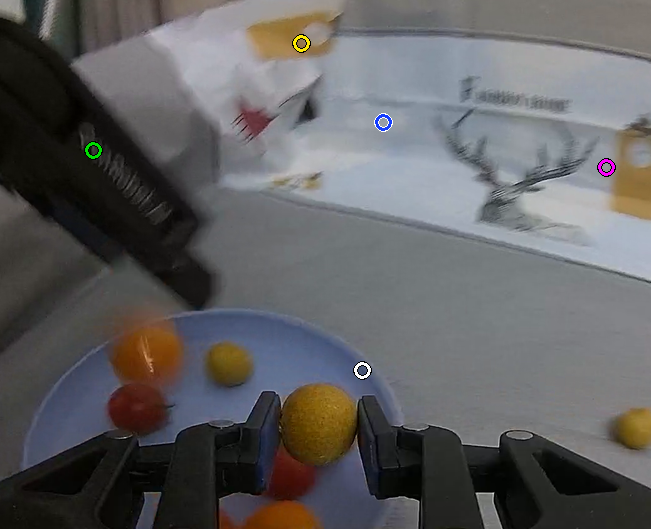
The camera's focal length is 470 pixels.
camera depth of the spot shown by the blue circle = 0.57 m
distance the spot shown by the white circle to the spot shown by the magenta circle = 0.39 m
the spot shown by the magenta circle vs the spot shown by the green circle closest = The spot shown by the green circle
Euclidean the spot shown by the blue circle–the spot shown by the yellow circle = 0.14 m
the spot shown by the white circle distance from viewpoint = 0.25 m
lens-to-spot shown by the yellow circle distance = 0.54 m
